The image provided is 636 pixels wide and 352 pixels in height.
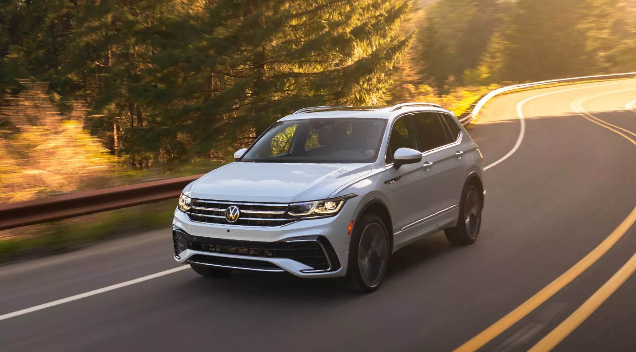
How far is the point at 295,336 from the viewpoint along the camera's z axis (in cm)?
546

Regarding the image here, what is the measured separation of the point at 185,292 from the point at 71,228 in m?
3.08

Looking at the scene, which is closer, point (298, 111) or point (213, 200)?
point (213, 200)

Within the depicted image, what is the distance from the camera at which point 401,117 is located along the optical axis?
7.87 m

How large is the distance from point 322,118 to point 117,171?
20.9ft

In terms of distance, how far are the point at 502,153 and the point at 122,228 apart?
43.9ft

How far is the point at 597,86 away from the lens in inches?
1967

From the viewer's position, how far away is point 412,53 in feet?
150

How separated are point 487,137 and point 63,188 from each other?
1708cm

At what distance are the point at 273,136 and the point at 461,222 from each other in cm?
259

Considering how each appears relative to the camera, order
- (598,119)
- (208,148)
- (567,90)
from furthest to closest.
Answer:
(567,90), (598,119), (208,148)

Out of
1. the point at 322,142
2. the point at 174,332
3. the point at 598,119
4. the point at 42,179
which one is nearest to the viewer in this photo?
the point at 174,332

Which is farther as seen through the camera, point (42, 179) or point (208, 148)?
point (208, 148)

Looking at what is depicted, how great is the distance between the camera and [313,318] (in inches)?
232

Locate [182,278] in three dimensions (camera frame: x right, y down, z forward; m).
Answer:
(-1.41, 1.06, 7.30)

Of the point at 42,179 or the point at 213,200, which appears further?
the point at 42,179

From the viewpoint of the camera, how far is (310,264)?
6121mm

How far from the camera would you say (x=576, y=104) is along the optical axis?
37781mm

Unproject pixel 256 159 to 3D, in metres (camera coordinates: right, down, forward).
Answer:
(-0.66, -0.17, 7.52)

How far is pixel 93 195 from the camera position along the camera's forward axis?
9.16 m

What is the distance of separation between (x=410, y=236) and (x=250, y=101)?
57.3 ft

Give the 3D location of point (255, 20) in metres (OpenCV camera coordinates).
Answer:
(-2.10, -5.16, 23.52)

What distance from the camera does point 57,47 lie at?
28.2 meters
